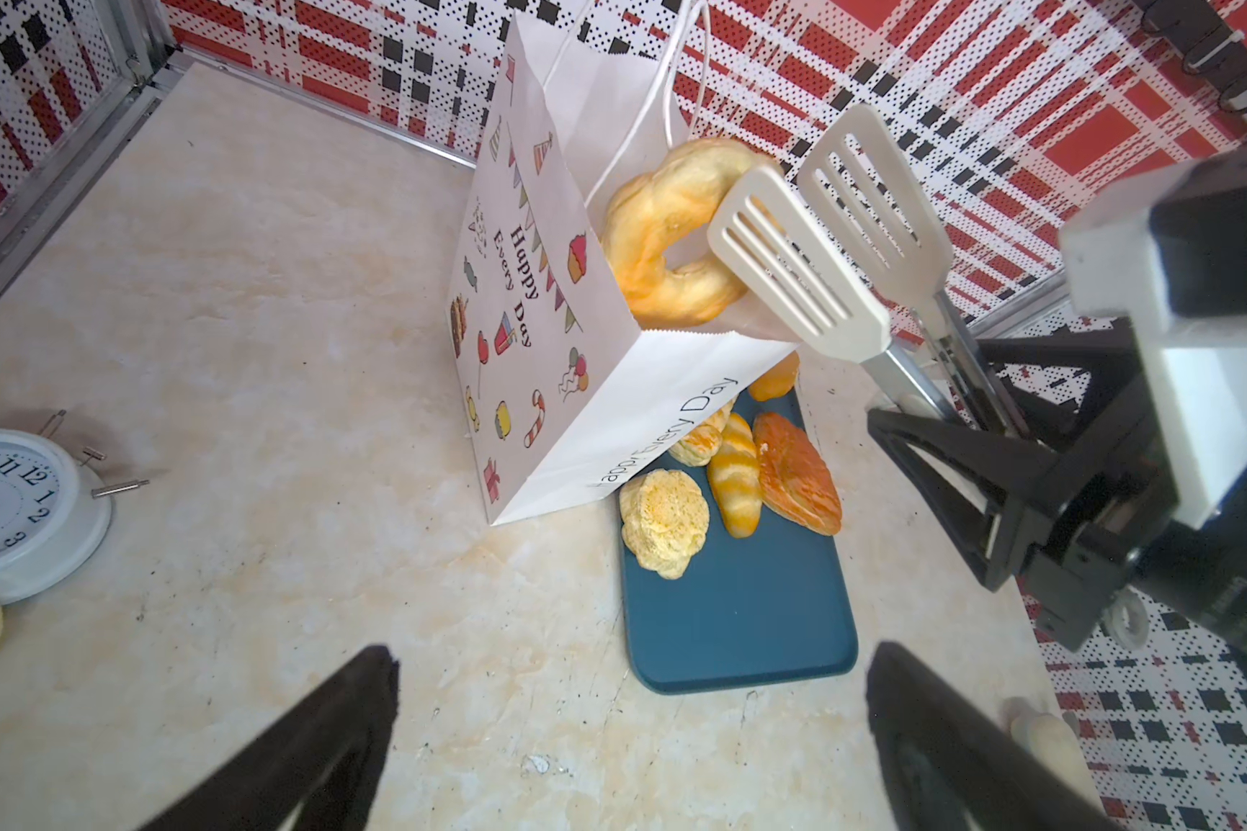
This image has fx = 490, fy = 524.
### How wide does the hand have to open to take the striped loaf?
2.2 inches

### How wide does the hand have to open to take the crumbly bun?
3.3 inches

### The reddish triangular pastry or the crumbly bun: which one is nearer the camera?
The crumbly bun

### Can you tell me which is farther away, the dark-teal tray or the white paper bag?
The dark-teal tray

